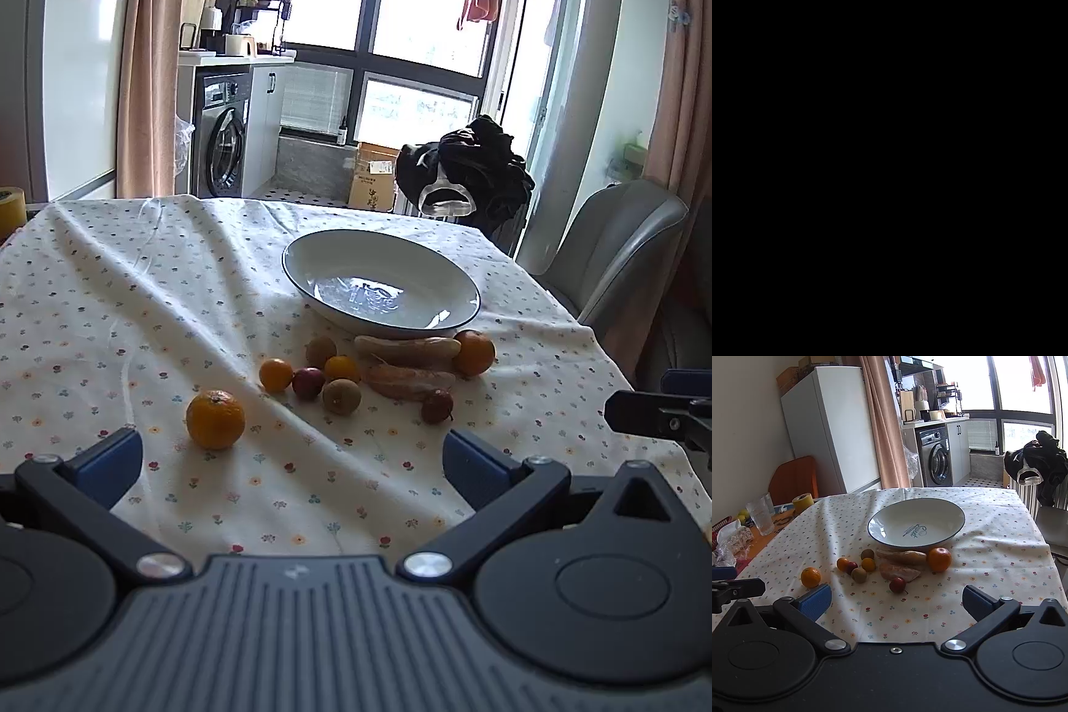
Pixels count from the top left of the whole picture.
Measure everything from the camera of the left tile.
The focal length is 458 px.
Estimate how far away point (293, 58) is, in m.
2.598
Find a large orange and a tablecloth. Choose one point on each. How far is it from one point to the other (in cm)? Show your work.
Large orange: pixel (214, 418), depth: about 28.6 cm
Tablecloth: pixel (85, 313), depth: about 40.1 cm
Gap in the image plane: about 16.3 cm
Depth gap = 40.1 - 28.6 = 11.5 cm
Total distance = sqrt(gap in the image plane^2 + depth gap^2) = sqrt(16.3^2 + 11.5^2) = 19.9 cm
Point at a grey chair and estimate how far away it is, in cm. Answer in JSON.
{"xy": [606, 245], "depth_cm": 109.9}
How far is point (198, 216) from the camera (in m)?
0.611
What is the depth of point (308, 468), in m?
0.292
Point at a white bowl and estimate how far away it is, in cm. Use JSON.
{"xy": [458, 276], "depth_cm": 49.2}
